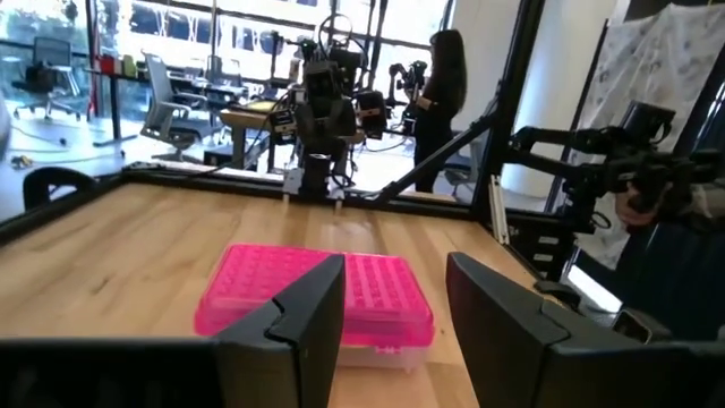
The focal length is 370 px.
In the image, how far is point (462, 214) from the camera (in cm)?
80.9

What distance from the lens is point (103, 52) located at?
3.786 meters

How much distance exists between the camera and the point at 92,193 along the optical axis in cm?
60.1

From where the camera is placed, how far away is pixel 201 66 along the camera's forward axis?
3.849 metres

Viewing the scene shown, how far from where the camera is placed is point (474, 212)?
811 mm

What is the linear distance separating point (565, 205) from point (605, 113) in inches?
92.73

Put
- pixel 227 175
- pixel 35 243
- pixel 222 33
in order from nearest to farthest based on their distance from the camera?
pixel 35 243
pixel 227 175
pixel 222 33

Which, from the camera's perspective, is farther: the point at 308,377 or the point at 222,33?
the point at 222,33

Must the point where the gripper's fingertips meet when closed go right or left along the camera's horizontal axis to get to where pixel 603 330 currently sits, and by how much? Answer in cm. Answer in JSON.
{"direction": "right", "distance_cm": 3.1}

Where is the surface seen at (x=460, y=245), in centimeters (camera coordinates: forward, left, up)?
(66.3, -17.3, -6.8)

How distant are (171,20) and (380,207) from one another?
13.394ft

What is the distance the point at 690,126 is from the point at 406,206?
217.9 centimetres

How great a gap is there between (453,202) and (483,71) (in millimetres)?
3415

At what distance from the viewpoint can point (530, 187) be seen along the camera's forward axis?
13.852ft

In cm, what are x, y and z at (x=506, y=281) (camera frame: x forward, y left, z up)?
(8.4, -3.3, -1.7)

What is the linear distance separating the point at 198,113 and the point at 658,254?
3729 millimetres

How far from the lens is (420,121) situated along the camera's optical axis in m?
2.167

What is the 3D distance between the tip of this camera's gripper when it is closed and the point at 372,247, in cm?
48.7

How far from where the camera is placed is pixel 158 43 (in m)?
3.787

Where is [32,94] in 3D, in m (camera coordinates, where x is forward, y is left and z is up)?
(3.975, 3.642, 1.241)

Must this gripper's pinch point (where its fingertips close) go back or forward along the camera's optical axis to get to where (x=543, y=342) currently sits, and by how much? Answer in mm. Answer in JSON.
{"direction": "back", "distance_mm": 51}

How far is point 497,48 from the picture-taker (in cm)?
378.3

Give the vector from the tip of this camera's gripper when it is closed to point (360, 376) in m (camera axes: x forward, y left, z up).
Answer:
(0.220, 0.014, -0.133)

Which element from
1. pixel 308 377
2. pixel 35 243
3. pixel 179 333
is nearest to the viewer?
pixel 308 377

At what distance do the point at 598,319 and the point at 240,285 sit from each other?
452 mm

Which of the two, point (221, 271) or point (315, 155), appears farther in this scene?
point (315, 155)

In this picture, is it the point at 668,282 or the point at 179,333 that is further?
the point at 668,282
